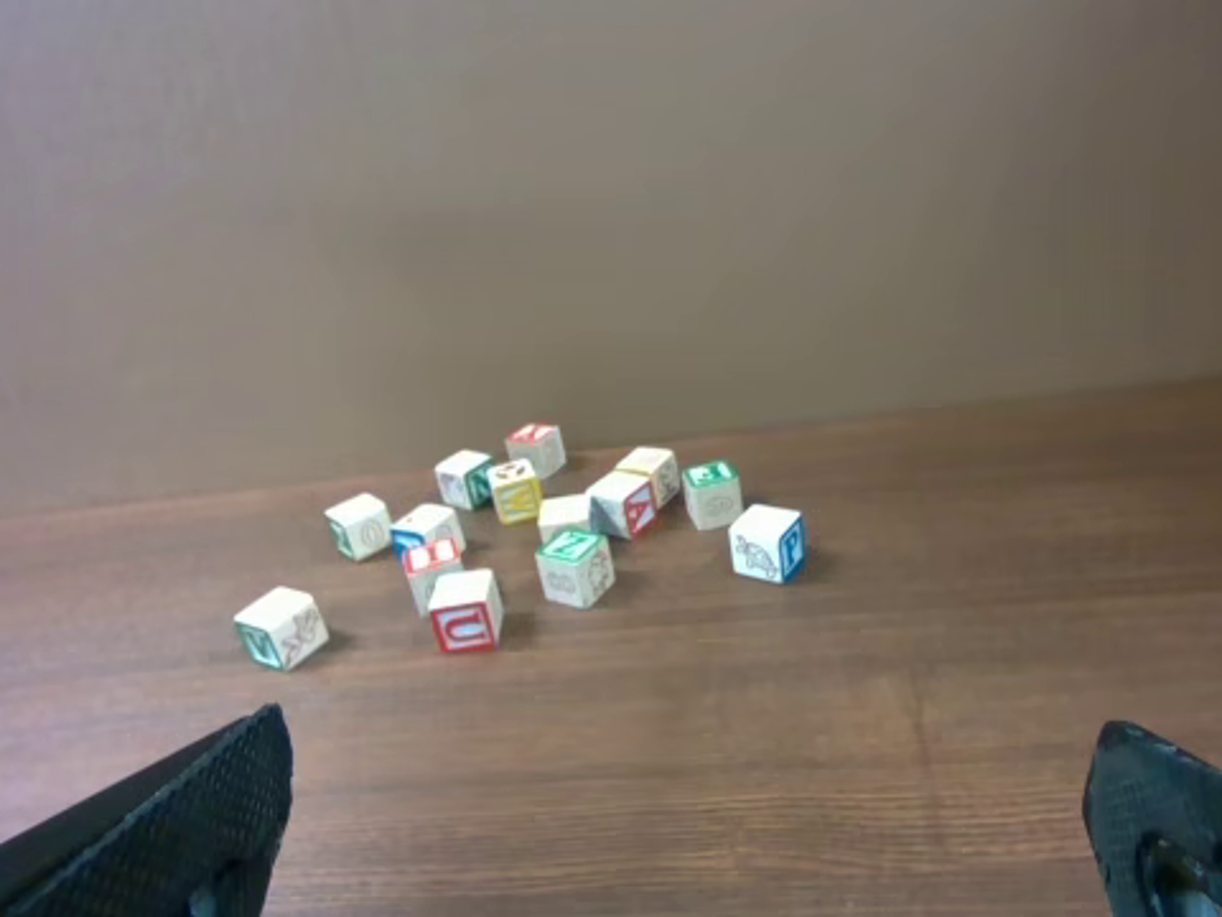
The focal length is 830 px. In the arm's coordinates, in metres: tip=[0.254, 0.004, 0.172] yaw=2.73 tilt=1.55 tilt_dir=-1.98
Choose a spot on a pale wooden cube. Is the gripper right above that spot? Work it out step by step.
Pale wooden cube: pixel (281, 627)
Going straight down, the gripper lands: below the picture
Gap right in the picture ≈ -0.241 m
Gap up in the picture ≈ 0.279 m
Picture right, in the arm's axes = (cos(yaw), sin(yaw)) = (cos(2.73), sin(2.73)) = (-0.916, 0.400)
Picture up, in the arm's axes = (-sin(yaw), cos(yaw)) = (-0.400, -0.916)
Move = gap right × picture right + gap up × picture up = -0.241 × (-0.916, 0.400) + 0.279 × (-0.400, -0.916) = (0.109, -0.352) m
Target = tip + move = (0.254, 0.004) + (0.109, -0.352) = (0.363, -0.348) m
Length of the move = √(0.109² + (-0.352)²) = 0.368 m
Lined up (within 0.02 m)? 0.368 ≥ 0.02, so no
